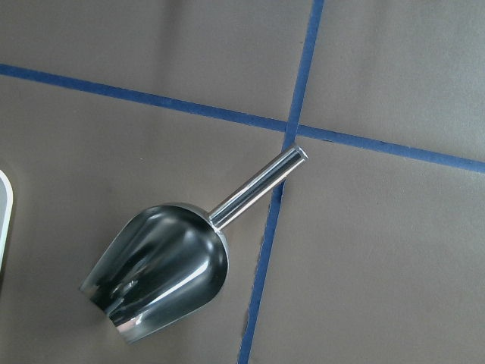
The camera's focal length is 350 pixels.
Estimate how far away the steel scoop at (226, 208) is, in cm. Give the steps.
Real size ≈ 23.0 cm
Endpoints: (108, 316), (296, 145)
Size in pixels = √((296 - 108)² + (316 - 145)²) = 254 px
Distance = focal length · real size / size in pixels = 350 · 23.0 / 254 = 31.7 cm
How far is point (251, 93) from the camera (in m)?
0.330
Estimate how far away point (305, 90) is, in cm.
33.1
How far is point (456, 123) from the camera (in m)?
0.334
